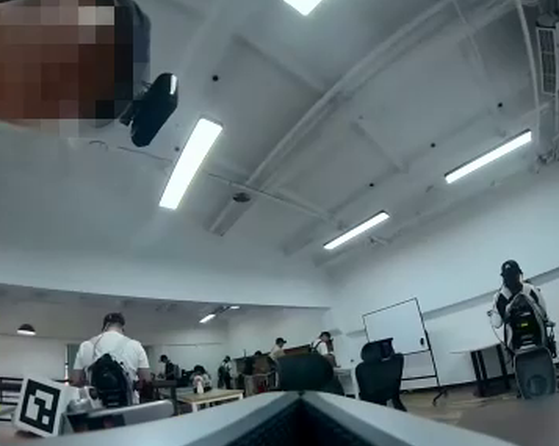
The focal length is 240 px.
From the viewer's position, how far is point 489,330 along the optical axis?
2.68 meters

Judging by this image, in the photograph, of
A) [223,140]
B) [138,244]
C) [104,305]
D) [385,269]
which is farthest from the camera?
[104,305]

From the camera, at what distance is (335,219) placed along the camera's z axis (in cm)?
433.2

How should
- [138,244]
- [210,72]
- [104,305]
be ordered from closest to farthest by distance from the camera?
[210,72]
[138,244]
[104,305]

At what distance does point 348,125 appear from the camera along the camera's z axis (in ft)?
9.39

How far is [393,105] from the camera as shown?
2.60 metres

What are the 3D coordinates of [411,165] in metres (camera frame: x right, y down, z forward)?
(1.978, -0.966, 3.365)

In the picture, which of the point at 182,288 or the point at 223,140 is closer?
the point at 223,140

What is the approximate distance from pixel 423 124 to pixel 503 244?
237.4 centimetres

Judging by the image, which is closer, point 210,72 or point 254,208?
point 210,72

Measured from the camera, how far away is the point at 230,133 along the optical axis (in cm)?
296.1

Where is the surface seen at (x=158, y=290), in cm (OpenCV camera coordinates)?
(-181.3, 92.8, 325.3)

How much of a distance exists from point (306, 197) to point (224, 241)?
5.615 ft

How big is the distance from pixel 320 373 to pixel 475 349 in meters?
2.98

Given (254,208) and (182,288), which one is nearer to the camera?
(182,288)

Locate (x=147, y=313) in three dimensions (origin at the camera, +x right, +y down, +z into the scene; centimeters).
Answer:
(-361.4, 227.9, 568.6)

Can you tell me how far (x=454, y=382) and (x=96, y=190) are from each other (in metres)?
6.70

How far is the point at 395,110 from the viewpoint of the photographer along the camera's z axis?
2.65 meters

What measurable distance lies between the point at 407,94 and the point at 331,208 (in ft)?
7.46

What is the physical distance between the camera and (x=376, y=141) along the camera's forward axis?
2928 millimetres

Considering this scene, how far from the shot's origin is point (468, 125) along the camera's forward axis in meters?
2.67

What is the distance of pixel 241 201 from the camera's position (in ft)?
9.04

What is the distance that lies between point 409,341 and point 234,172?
394.1cm
